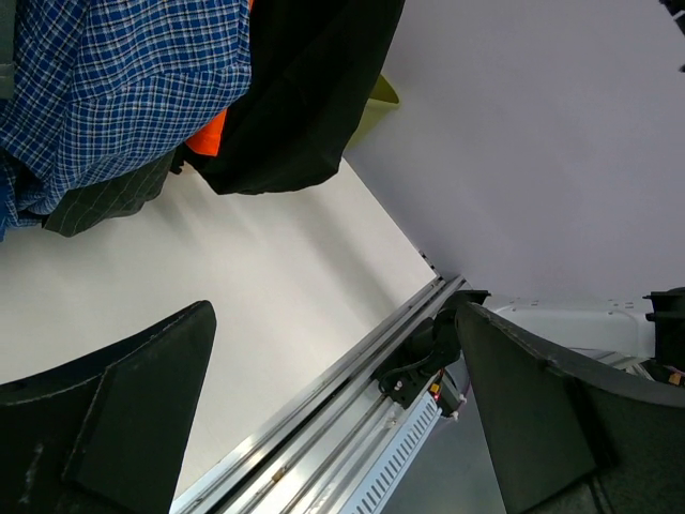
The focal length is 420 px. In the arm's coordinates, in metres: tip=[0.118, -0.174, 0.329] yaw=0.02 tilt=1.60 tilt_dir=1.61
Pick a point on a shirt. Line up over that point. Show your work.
Shirt: pixel (120, 79)
Spot straight below the gripper: (113, 497)
Offset right in the picture ≈ -0.108 m
Offset up in the picture ≈ 0.112 m
Picture right, in the arm's axes = (cos(yaw), sin(yaw)) = (cos(0.02), sin(0.02)) = (1.000, 0.020)
Picture up, in the arm's axes = (-sin(yaw), cos(yaw)) = (-0.020, 1.000)
Move = offset right × picture right + offset up × picture up = -0.108 × (1.000, 0.020) + 0.112 × (-0.020, 1.000) = (-0.110, 0.110) m
Goal = tip + move = (0.118, -0.174) + (-0.110, 0.110) = (0.008, -0.064) m
Length of the move = √((-0.110)² + 0.110²) = 0.156 m
Lined up before moving (within 0.02 m)? 0.156 ≥ 0.02, so no
